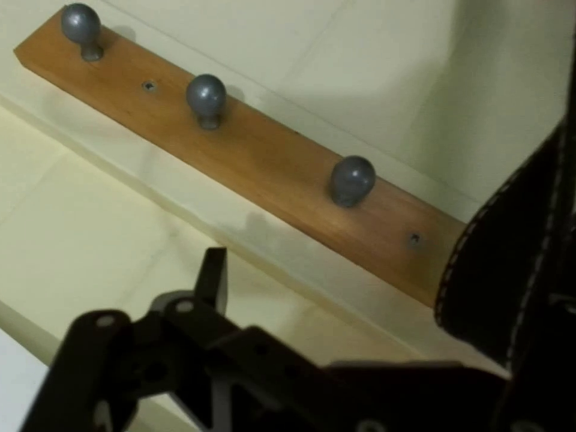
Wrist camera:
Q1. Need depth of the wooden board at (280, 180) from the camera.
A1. Its depth is about 0.226 m.

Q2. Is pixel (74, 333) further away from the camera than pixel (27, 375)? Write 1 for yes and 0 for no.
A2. 0

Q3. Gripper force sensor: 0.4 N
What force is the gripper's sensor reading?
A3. The gripper's force sensor reads 0.4 N.

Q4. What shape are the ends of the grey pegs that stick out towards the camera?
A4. They are rounded, like balls.

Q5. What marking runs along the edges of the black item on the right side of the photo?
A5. A line of pale stitching runs along its edges.

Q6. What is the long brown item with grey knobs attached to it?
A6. It is a wooden rack with knobs for hanging things on.

